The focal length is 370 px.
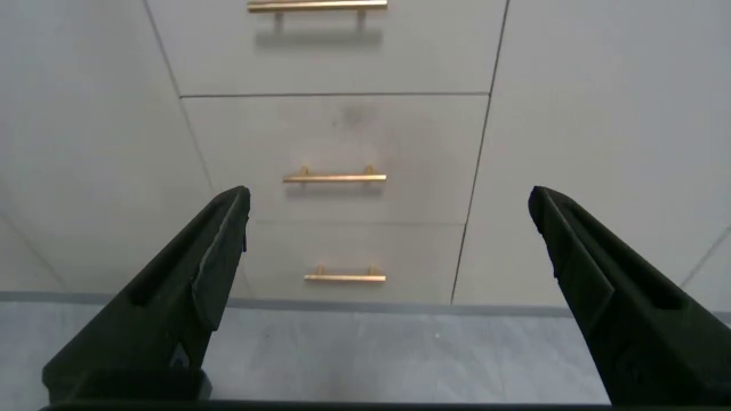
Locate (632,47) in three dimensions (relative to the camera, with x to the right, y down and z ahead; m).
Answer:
(0.311, -0.183, 0.427)

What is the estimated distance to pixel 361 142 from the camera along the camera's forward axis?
52.5 centimetres

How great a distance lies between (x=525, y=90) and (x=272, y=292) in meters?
0.604

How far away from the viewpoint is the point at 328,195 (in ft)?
1.947

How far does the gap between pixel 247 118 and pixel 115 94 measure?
0.567ft

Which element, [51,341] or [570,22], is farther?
[51,341]

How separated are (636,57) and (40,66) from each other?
2.402 feet

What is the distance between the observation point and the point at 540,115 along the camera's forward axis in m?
0.488

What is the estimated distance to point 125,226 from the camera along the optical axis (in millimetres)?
666

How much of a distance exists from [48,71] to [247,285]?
0.480 metres

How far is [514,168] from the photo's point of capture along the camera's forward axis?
0.546 metres

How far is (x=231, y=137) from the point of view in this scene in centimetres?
52.6

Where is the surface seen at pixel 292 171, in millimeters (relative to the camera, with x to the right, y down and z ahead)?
(-107, -50, 562)

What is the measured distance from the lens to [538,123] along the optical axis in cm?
49.6

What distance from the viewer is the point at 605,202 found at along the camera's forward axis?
581 millimetres

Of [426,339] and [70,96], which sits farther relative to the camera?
[426,339]

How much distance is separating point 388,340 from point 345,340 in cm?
9.2

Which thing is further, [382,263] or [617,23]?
[382,263]

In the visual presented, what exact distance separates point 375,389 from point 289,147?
50.4 cm

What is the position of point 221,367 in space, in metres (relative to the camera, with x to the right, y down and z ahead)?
(-0.298, 0.338, 0.773)

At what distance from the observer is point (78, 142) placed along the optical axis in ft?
1.785

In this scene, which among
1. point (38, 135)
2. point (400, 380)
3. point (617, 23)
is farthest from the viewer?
point (400, 380)

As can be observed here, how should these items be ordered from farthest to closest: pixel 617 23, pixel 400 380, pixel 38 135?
pixel 400 380
pixel 38 135
pixel 617 23
